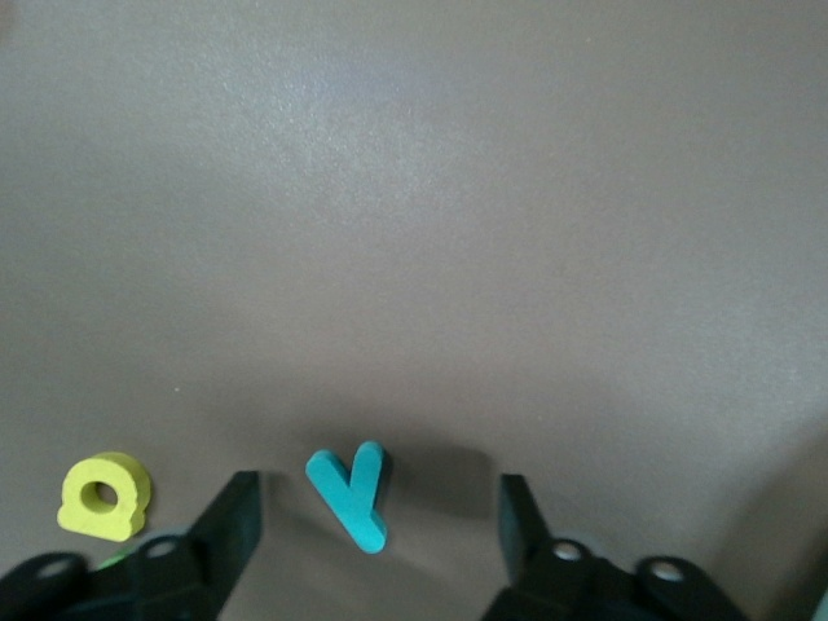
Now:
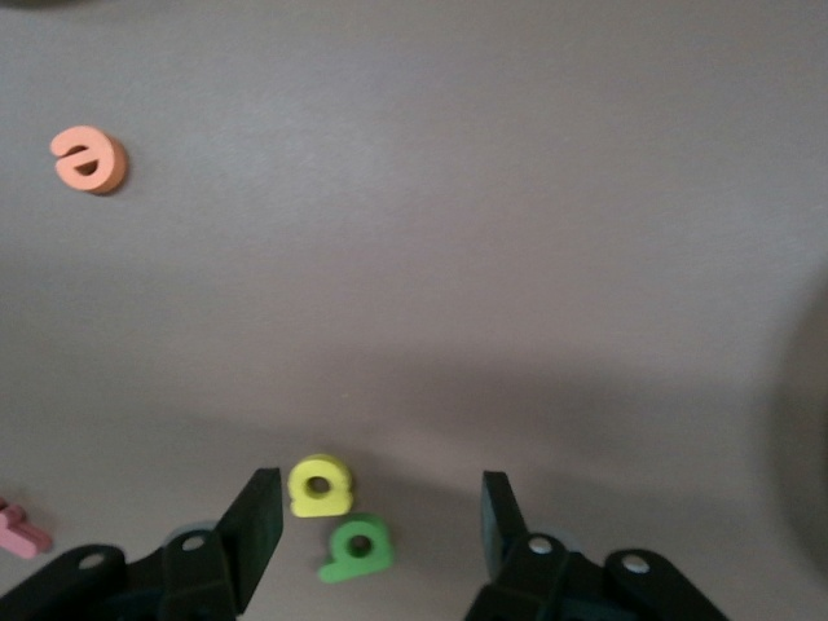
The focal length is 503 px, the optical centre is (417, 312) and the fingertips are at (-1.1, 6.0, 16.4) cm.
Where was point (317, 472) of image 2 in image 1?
[103, 477]
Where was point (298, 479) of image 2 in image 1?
[77, 482]
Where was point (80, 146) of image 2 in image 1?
out of view
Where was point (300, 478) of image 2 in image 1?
[79, 481]
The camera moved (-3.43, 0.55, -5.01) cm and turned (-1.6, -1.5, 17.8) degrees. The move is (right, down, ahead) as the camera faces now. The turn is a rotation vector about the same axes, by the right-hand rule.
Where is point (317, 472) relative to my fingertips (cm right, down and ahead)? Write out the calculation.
Same point in image 1: (103, 477)
Lens distortion: small
Corrected for the turn = (103, 477) rotated by (1.6, 1.5, -17.8) degrees = (185, 543)
Disparity in x = 185 − 317 = -132 px
Pixels from centre = 185 − 417 = -232 px
Depth = (focal length × move right − pixels from centre × move ahead) ÷ disparity = (503 × (-3.43) − (-232) × (-5.01)) ÷ (-132) = (-1725.29 − 1162.32) ÷ (-132) = -2887.61 ÷ (-132) = 21.9 cm
Right of the camera = (x − centre x) × depth ÷ focal length = (317 − 417) × 21.9 ÷ 503 = -4.4 cm
Down from the camera = (y − centre y) × depth ÷ focal length = (472 − 312) × 21.9 ÷ 503 = 7.0 cm
From the fingertips = (right, down, depth) − fingertips = (-4.4, 7.0, 21.9) − (-1.1, 6.0, 16.4) = (-3.3, 1.0, 5.5) cm
Is that point where the fingertips would close? no
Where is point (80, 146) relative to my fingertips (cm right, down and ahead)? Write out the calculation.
Same point in image 1: out of view, so can't triangulate
Depth ≈ 20.4 cm
Right of the camera = (x − centre x) × depth ÷ focal length = (80 − 417) × 20.4 ÷ 503 = -13.7 cm
Down from the camera = (y − centre y) × depth ÷ focal length = (146 − 312) × 20.4 ÷ 503 = -6.7 cm
From the fingertips = (right, down, depth) − fingertips = (-13.7, -6.7, 20.4) − (-1.1, 6.0, 16.4) = (-12.6, -12.7, 4.0) cm
Is that point where the fingertips would close? no
